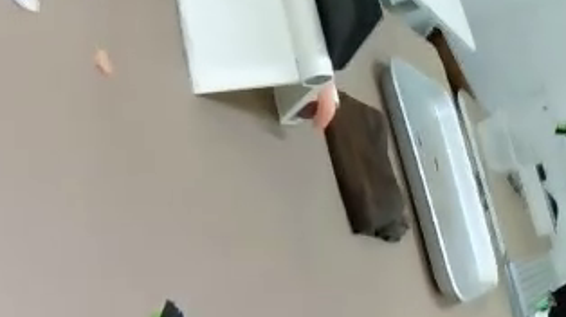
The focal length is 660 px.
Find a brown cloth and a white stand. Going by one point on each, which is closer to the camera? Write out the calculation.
Brown cloth: pixel (356, 135), depth ≈ 74.2 cm
White stand: pixel (251, 27), depth ≈ 52.3 cm
Depths: 52.3 < 74.2
Closer to the camera: white stand
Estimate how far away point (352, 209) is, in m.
0.67
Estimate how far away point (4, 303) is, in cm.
28.2
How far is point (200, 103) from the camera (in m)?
0.50
